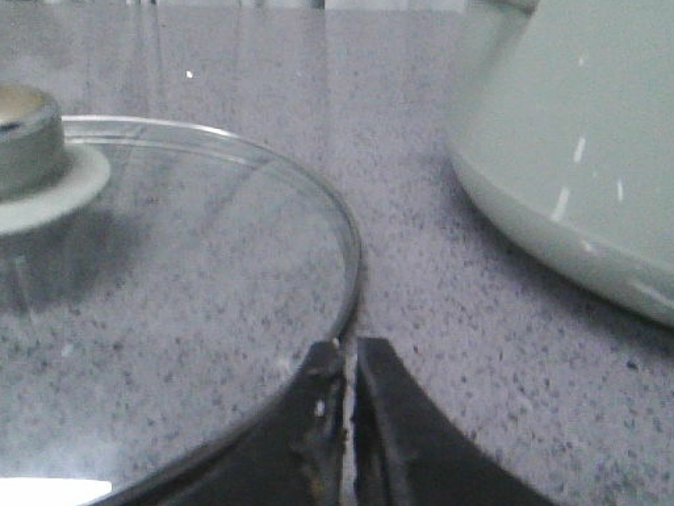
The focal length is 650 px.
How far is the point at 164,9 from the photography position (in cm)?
58.7

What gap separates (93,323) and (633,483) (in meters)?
0.17

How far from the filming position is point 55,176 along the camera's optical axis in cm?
21.9

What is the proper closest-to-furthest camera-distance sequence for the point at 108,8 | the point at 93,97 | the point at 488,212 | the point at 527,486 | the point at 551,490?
the point at 527,486 → the point at 551,490 → the point at 488,212 → the point at 93,97 → the point at 108,8

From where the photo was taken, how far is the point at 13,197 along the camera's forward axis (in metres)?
0.21

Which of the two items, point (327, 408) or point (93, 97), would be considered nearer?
point (327, 408)

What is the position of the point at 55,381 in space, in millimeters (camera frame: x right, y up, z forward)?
(-82, -37, 193)

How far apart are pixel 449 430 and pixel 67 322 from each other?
0.17 metres

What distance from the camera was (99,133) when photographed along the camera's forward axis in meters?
0.35

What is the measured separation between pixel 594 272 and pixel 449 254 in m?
0.07

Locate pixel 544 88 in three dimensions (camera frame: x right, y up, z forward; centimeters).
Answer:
(6.4, 5.0, 19.7)

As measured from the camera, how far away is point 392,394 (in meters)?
0.09

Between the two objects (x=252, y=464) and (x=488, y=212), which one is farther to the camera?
(x=488, y=212)

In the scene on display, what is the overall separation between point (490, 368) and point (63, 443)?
0.12 meters

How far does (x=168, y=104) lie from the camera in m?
0.39

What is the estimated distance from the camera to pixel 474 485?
0.07 m

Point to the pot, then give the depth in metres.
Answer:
(635, 128), 0.176 metres

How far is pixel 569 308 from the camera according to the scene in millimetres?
229

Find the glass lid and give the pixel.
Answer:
(163, 325)
